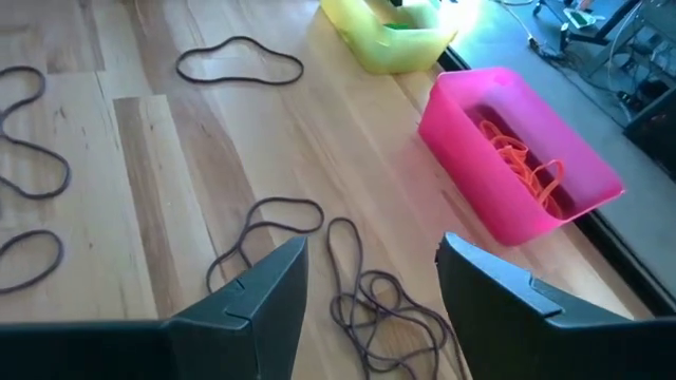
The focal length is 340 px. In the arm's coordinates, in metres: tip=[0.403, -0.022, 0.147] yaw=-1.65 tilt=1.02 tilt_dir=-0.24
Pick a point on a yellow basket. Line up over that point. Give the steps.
Yellow basket: at (397, 37)
Going straight down, the gripper lands at: (304, 350)
Error right in the picture ≈ 0.074 m
Error up in the picture ≈ 0.320 m
Picture right, in the arm's axes = (cos(yaw), sin(yaw)) = (cos(-1.65), sin(-1.65)) = (-0.079, -0.997)
Picture up, in the arm's axes = (-sin(yaw), cos(yaw)) = (0.997, -0.079)
Move = error right · picture right + error up · picture up = 0.074 · (-0.079, -0.997) + 0.320 · (0.997, -0.079) = (0.313, -0.099) m
New position = tip + move = (0.403, -0.022) + (0.313, -0.099) = (0.716, -0.121) m
Length of the move = √(0.313² + (-0.099)²) = 0.328 m
Lined up to begin with (within 0.02 m)? 0.328 ≥ 0.02, so no
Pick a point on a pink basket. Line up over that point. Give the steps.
Pink basket: at (475, 95)
Going straight down, the gripper lands at: (304, 350)
Error right in the picture ≈ 0.181 m
Error up in the picture ≈ 0.284 m
Picture right, in the arm's axes = (cos(yaw), sin(yaw)) = (cos(-1.65), sin(-1.65)) = (-0.079, -0.997)
Picture up, in the arm's axes = (-sin(yaw), cos(yaw)) = (0.997, -0.079)
Move = error right · picture right + error up · picture up = 0.181 · (-0.079, -0.997) + 0.284 · (0.997, -0.079) = (0.269, -0.203) m
New position = tip + move = (0.403, -0.022) + (0.269, -0.203) = (0.672, -0.225) m
Length of the move = √(0.269² + (-0.203)²) = 0.337 m
Lined up to begin with (within 0.02 m)? 0.337 ≥ 0.02, so no
